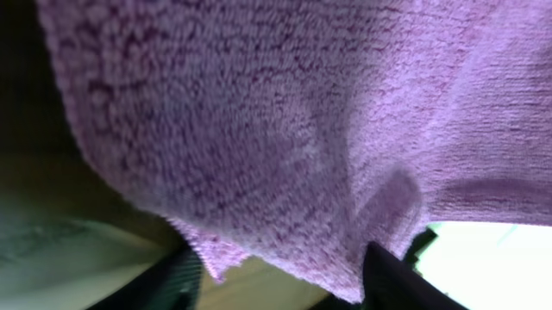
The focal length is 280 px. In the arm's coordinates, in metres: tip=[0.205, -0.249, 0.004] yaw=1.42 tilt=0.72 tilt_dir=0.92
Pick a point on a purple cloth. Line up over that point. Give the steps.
Purple cloth: pixel (309, 125)
Going straight down, the gripper lands at: (247, 219)
Gap right in the picture ≈ 0.025 m
Gap up in the picture ≈ 0.035 m
Picture right, in the arm's axes = (cos(yaw), sin(yaw)) = (cos(1.42), sin(1.42)) = (0.150, 0.989)
Picture up, in the arm's axes = (-sin(yaw), cos(yaw)) = (-0.989, 0.150)
Move = gap right × picture right + gap up × picture up = 0.025 × (0.150, 0.989) + 0.035 × (-0.989, 0.150) = (-0.031, 0.030) m
Target = tip + move = (0.205, -0.249) + (-0.031, 0.030) = (0.174, -0.219) m
Length of the move = √((-0.031)² + 0.030²) = 0.043 m
Lined up already (within 0.02 m)? 0.043 ≥ 0.02, so no
